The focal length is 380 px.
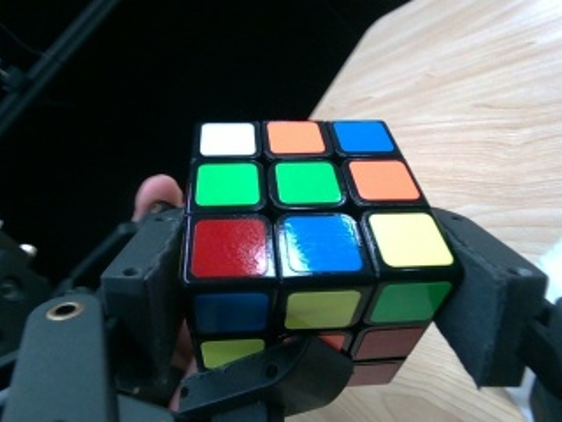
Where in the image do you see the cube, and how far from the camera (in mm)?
[309,201], 84 mm

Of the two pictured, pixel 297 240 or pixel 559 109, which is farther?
pixel 559 109

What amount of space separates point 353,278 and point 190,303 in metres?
0.031

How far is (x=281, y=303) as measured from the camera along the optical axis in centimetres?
8.7

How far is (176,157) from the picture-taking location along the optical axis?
106.4 centimetres

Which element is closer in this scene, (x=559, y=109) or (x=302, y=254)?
(x=302, y=254)

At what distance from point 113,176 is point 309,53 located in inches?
28.58

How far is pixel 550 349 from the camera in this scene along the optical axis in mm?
62

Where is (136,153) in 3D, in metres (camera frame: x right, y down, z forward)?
(-0.389, -0.153, 1.014)

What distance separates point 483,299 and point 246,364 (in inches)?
2.22

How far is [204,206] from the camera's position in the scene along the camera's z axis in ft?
0.267

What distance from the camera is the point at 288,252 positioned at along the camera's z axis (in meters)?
0.089

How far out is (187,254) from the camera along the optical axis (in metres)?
0.075

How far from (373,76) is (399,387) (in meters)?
0.382

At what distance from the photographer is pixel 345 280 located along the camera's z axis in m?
0.073

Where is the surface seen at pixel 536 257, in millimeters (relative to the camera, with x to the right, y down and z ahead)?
(130, 24, 197)

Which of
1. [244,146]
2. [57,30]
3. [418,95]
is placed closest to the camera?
[244,146]

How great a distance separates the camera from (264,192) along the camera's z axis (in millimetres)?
85
